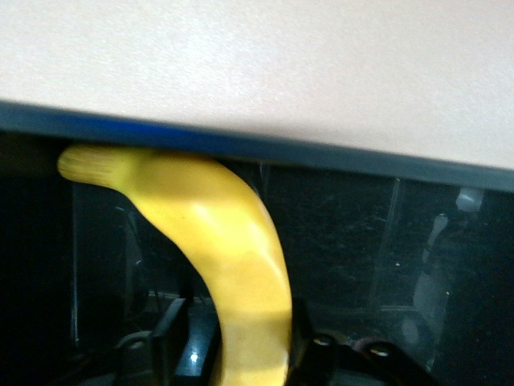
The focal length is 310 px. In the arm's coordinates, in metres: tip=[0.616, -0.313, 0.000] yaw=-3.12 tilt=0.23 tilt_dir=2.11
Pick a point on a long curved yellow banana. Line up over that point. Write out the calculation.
Long curved yellow banana: pixel (188, 195)
Where the gripper would land: (239, 314)
Offset right in the image ≈ -0.019 m
Offset up in the image ≈ 0.071 m
Image right, in the arm's axes = (cos(yaw), sin(yaw)) = (cos(-3.12), sin(-3.12)) = (-1.000, -0.022)
Image up, in the arm's axes = (-sin(yaw), cos(yaw)) = (0.022, -1.000)
Move = offset right × image right + offset up × image up = -0.019 × (-1.000, -0.022) + 0.071 × (0.022, -1.000) = (0.021, -0.071) m
Goal = tip + move = (0.616, -0.313) + (0.021, -0.071) = (0.637, -0.384) m
Distance to move = √(0.021² + (-0.071)²) = 0.074 m
Lined up already (within 0.02 m)? 0.074 ≥ 0.02, so no
